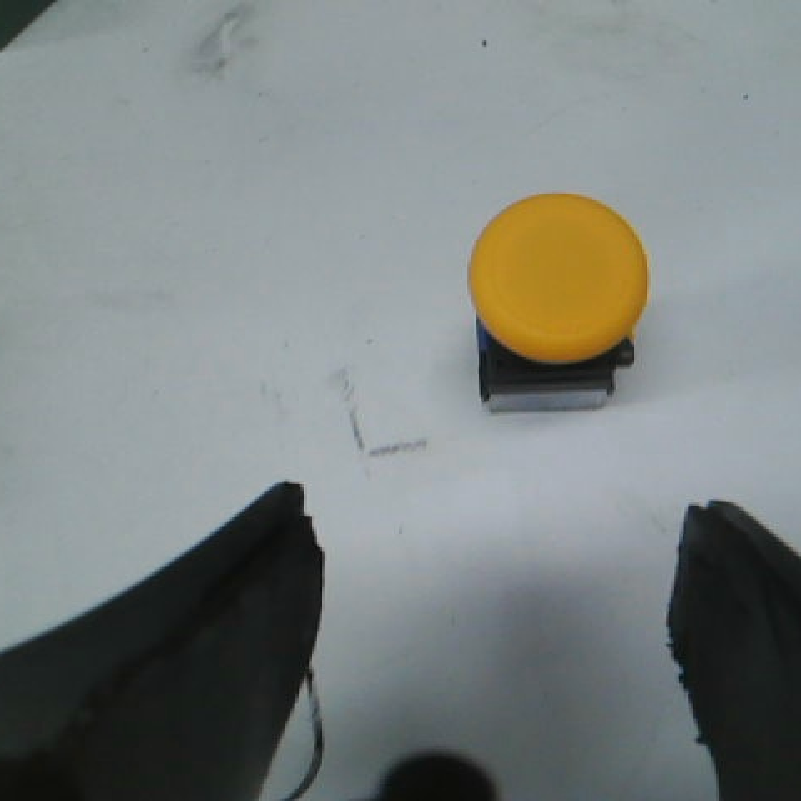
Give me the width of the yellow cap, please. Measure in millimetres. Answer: Probably around 37 mm.
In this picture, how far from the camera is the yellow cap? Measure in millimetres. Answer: Roughly 168 mm.
